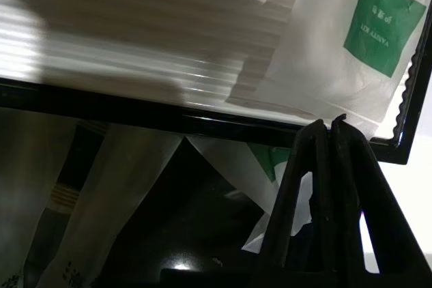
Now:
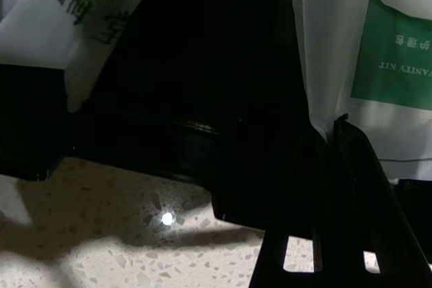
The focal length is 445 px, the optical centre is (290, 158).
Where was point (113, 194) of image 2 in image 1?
out of view
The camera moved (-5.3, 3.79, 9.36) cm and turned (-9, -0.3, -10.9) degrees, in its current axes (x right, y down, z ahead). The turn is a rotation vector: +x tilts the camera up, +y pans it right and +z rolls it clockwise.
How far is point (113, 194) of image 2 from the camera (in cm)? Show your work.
In image 1: out of view, so can't triangulate
Depth ≈ 17.2 cm
